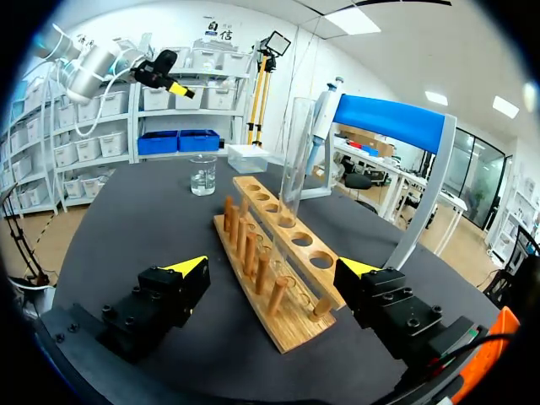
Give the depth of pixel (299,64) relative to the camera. 2.20 m
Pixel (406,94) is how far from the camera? 3.30 m
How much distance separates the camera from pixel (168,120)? 1.74 m
